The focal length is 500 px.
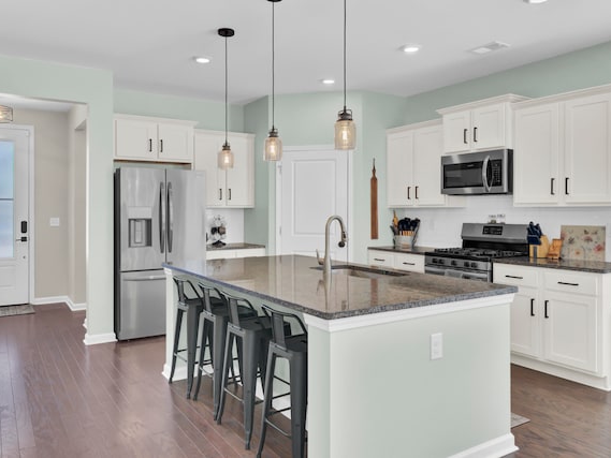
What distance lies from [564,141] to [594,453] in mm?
2444

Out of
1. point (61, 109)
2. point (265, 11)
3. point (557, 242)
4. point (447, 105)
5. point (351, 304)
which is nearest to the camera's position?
point (351, 304)

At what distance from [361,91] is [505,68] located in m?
1.57

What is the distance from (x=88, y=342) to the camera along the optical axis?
489 cm

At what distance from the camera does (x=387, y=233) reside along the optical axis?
5.98m

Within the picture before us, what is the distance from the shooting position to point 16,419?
3.11m

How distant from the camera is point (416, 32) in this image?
3938 millimetres

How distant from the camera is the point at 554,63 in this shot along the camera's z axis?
4.51 m

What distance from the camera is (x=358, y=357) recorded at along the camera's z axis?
7.22 ft

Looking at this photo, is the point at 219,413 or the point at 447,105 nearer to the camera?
the point at 219,413

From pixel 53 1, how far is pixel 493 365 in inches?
141

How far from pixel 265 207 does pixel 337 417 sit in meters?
4.15

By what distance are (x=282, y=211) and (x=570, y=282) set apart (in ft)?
10.7

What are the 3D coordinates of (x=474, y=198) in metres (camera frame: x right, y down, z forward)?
(1.77, -0.32, 5.26)

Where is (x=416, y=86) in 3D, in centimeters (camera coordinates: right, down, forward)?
(124, -161, 564)

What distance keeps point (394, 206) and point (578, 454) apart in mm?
3524

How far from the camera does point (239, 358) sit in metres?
3.20

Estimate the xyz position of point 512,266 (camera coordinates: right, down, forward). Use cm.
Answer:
(173, 31, 420)

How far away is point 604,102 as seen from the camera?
3838 mm

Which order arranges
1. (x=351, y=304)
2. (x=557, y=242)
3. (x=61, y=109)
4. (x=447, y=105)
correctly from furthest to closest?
1. (x=61, y=109)
2. (x=447, y=105)
3. (x=557, y=242)
4. (x=351, y=304)

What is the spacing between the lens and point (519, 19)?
3.66 m

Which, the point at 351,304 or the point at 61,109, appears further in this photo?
the point at 61,109

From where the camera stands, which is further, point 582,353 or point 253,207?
point 253,207
